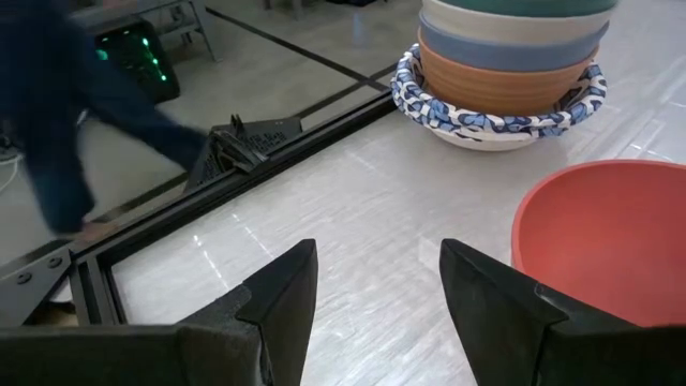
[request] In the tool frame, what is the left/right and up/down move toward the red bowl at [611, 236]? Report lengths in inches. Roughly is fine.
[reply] right: 6 in, down: 2 in
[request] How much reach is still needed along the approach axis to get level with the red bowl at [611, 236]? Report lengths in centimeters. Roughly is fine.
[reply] ~11 cm
